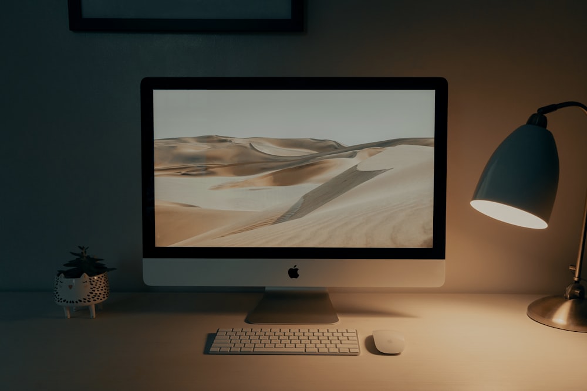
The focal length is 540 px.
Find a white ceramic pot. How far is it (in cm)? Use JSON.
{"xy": [81, 292], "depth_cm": 112.7}
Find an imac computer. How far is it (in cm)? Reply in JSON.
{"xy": [293, 187], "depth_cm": 112.0}
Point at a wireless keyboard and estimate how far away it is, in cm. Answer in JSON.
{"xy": [286, 341], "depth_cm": 100.2}
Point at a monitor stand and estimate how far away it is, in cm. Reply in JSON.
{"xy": [294, 308], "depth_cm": 114.7}
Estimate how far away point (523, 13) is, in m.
1.273
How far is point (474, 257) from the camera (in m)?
1.326
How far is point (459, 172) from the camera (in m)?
1.312
